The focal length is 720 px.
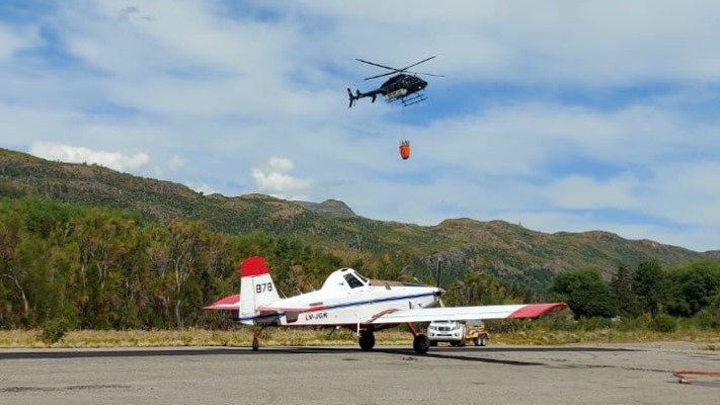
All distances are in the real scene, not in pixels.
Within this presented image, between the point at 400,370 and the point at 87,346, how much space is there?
14890mm

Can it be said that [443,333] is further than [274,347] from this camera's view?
Yes

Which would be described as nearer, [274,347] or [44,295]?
[274,347]

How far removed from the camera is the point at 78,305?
6047cm

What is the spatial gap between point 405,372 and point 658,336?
1516 inches

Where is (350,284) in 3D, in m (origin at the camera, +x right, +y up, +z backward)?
(-0.34, -3.05, -26.83)

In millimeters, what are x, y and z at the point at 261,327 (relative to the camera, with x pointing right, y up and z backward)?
(-3578, -4556, -26141)

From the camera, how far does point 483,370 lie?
1892cm

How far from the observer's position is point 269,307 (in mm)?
25625

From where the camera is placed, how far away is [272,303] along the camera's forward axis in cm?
2597

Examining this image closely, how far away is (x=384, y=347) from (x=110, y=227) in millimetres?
39100

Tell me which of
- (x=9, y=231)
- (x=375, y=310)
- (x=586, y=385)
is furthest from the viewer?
(x=9, y=231)

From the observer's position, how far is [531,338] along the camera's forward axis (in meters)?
46.9

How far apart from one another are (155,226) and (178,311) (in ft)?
45.8

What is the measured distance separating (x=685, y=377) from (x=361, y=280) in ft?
39.6

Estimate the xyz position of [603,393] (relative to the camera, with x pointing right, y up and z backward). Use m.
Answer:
(4.70, -3.69, -13.88)

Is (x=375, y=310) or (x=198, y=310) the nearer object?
(x=375, y=310)

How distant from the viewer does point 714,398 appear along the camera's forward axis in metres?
13.5

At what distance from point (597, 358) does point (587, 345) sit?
13553 millimetres

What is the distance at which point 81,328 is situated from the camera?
60.2 meters

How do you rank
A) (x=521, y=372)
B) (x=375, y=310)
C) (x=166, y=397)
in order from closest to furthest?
(x=166, y=397) < (x=521, y=372) < (x=375, y=310)

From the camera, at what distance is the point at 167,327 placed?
64.9 meters

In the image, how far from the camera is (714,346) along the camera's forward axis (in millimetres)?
38156
